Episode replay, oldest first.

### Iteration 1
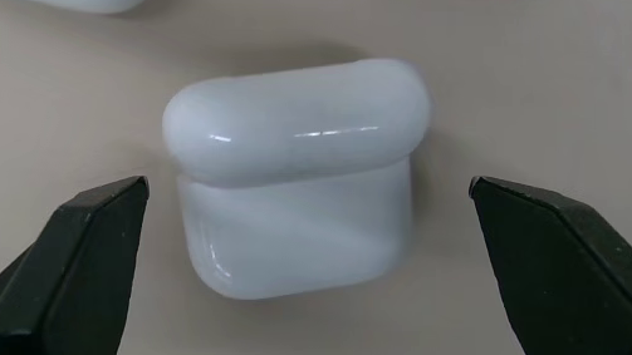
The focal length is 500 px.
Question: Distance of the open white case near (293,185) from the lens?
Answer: 100 mm


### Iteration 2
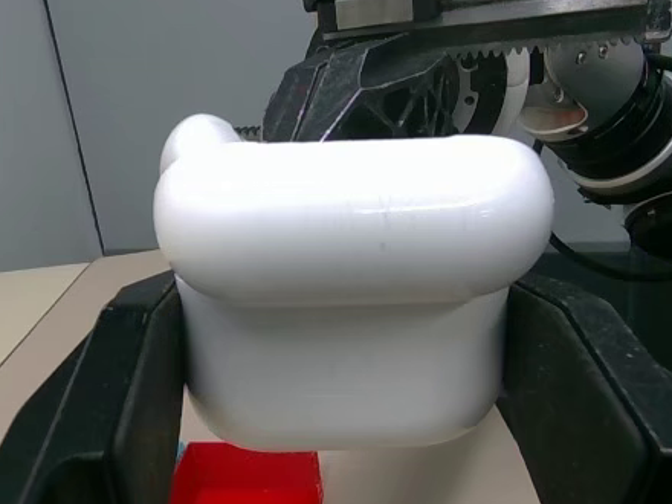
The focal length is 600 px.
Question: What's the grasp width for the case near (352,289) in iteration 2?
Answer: 46 mm

